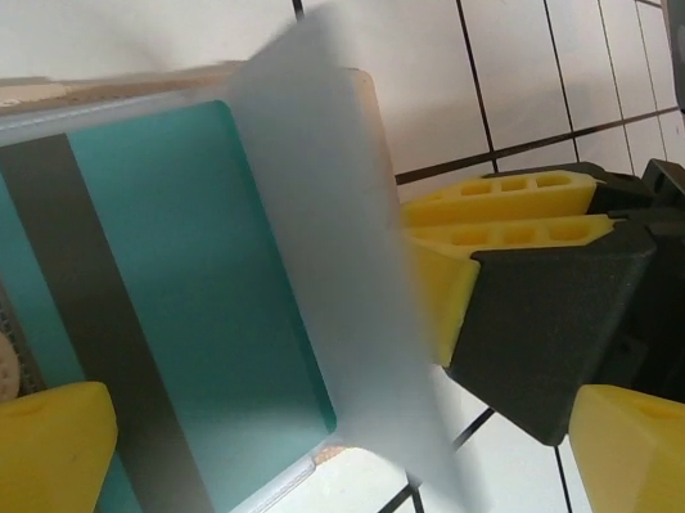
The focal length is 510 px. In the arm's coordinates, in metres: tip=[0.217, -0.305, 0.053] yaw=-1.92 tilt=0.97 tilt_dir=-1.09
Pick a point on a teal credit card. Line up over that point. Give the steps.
Teal credit card: pixel (171, 297)
Spot straight below the gripper: (238, 390)
Gap right in the image ~ -0.018 m
Gap up in the image ~ 0.021 m
Image right, in the arm's axes = (cos(yaw), sin(yaw)) = (cos(-1.92), sin(-1.92)) = (-0.342, -0.940)
Image up, in the arm's axes = (-sin(yaw), cos(yaw)) = (0.940, -0.342)
Move = gap right * image right + gap up * image up = -0.018 * (-0.342, -0.940) + 0.021 * (0.940, -0.342) = (0.026, 0.010) m
New position = tip + move = (0.217, -0.305) + (0.026, 0.010) = (0.243, -0.295) m
Length of the move = sqrt(0.026**2 + 0.010**2) = 0.028 m
Already lined up (within 0.02 m)? 0.028 >= 0.02, so no
